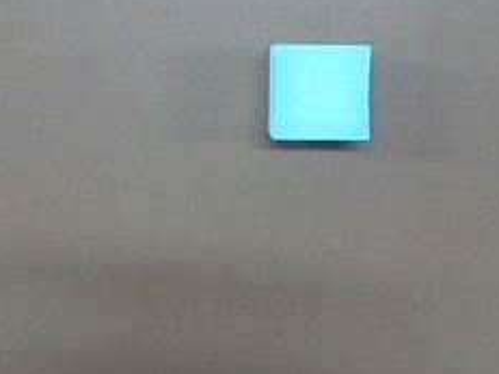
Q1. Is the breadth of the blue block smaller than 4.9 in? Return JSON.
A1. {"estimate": true}

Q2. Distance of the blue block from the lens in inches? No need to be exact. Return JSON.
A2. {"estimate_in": 21}

